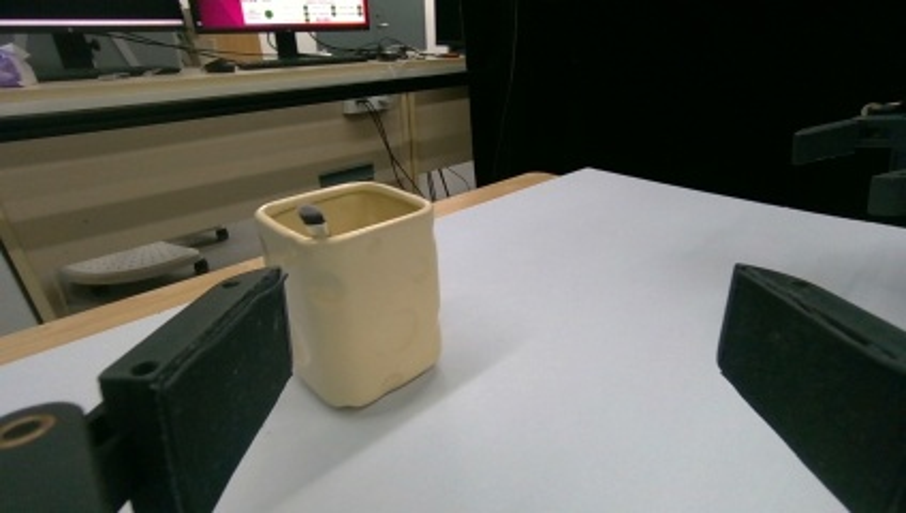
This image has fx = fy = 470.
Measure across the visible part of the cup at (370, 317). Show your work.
Physical size ≈ 13.0 cm
Opposite edges: (337, 186), (389, 389)
Size in the image = √((389 - 337)² + (389 - 186)²) = 210 px
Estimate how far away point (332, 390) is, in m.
0.261
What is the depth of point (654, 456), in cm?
23.3
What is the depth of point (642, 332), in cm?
33.0
